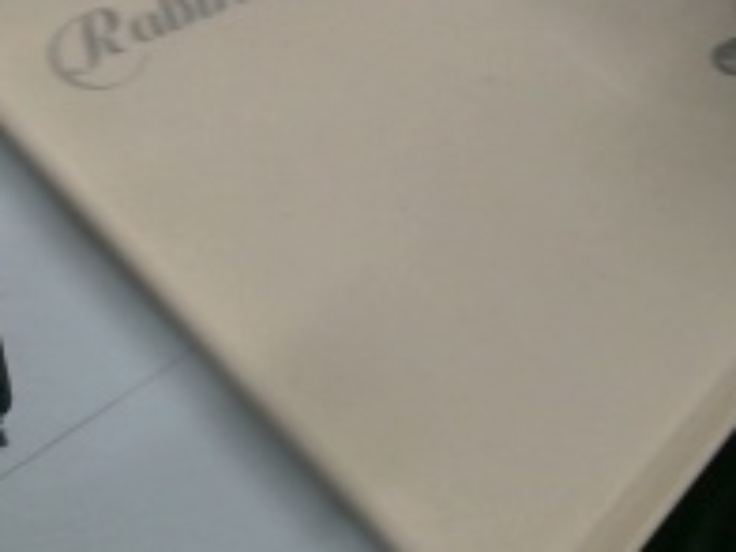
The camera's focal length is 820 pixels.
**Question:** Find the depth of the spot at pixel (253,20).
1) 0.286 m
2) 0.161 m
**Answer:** 1)

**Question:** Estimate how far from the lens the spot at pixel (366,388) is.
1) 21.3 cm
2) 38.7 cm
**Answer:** 1)

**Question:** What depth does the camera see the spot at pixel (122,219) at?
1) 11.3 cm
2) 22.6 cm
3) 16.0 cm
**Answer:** 2)

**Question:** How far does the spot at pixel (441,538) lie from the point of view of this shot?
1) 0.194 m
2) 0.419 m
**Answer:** 1)

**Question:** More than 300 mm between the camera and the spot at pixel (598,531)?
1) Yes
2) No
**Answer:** 2)

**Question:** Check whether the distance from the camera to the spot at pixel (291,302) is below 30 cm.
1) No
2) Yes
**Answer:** 2)

